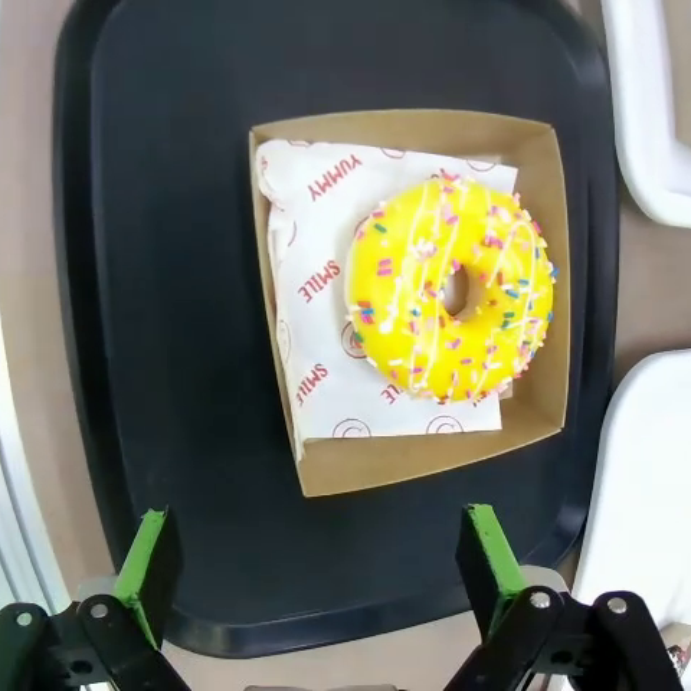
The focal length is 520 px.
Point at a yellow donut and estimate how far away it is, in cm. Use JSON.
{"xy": [449, 223], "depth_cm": 19.6}
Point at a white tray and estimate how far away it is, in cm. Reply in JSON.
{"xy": [684, 187], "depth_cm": 26.6}
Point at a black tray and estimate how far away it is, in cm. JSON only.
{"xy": [166, 82], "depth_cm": 18.5}
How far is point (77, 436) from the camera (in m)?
0.20
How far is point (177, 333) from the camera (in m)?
0.21
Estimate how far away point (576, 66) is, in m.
0.23
